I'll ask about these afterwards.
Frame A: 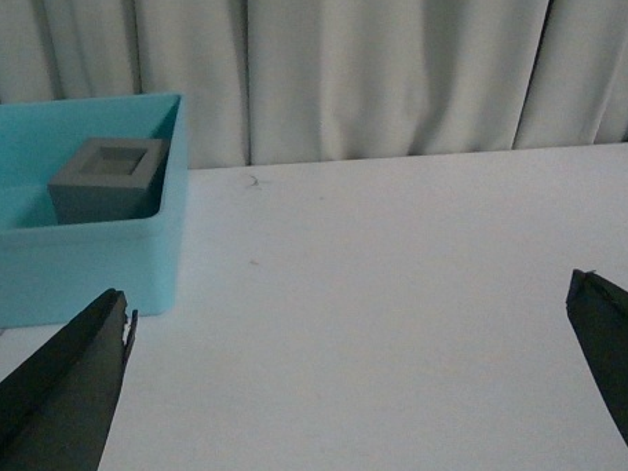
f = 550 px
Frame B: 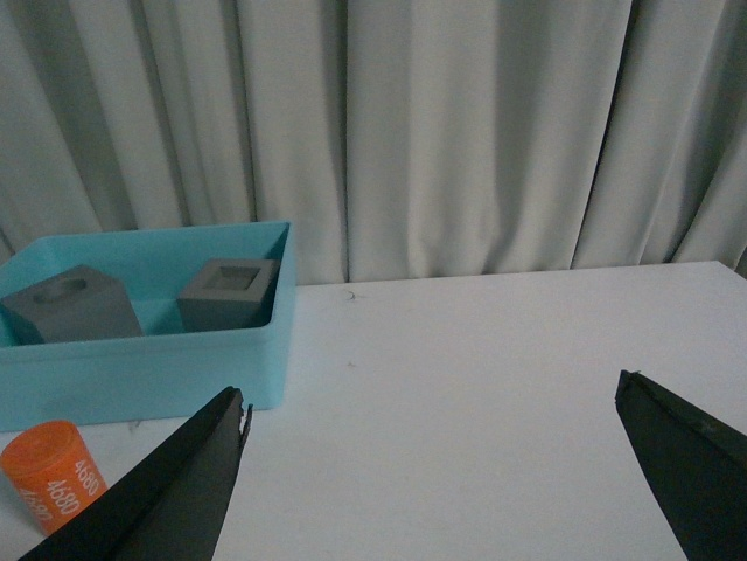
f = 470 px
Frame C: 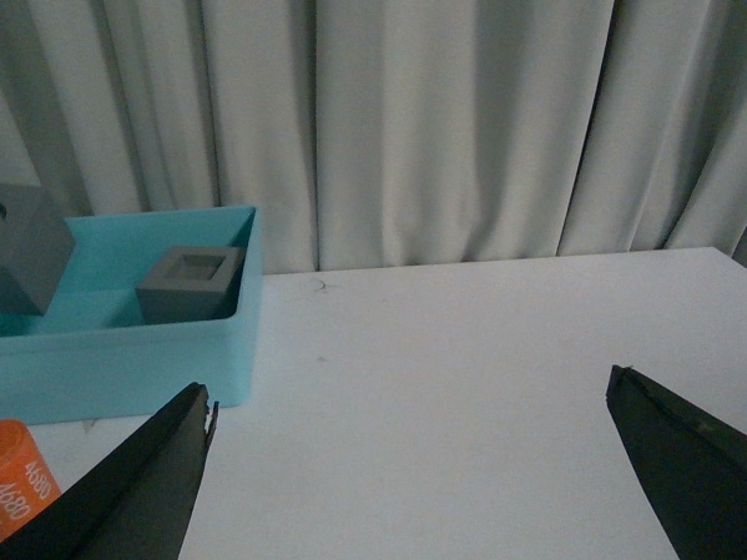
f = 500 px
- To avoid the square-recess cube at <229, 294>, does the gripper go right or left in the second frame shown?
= right
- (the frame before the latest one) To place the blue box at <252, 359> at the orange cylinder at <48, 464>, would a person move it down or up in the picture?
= down
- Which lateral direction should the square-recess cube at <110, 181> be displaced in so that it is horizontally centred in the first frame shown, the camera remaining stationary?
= right
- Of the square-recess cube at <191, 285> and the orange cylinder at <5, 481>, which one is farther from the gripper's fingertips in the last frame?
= square-recess cube
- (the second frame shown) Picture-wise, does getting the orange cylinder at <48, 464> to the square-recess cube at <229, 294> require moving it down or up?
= up
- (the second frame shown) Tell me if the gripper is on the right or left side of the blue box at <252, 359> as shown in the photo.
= right
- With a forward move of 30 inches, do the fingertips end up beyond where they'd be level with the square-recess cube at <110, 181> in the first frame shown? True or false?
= True.
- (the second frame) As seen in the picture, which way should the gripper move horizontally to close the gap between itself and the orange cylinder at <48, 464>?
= left
